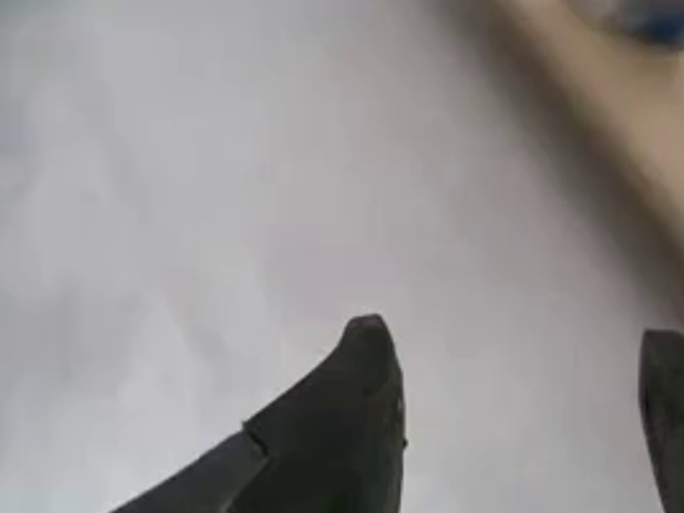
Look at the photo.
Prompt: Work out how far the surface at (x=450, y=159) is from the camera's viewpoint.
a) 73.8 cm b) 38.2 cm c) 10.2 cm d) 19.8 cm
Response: b)

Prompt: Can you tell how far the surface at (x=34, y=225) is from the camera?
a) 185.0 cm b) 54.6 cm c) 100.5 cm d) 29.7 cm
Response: d)

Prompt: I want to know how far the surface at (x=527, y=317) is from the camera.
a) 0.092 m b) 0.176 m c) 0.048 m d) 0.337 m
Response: d)

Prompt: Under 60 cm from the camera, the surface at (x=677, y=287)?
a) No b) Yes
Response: b)

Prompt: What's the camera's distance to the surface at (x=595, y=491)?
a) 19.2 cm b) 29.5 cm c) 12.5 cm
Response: b)

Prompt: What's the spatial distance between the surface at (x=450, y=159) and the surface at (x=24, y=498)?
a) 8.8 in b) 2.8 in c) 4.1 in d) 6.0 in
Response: a)

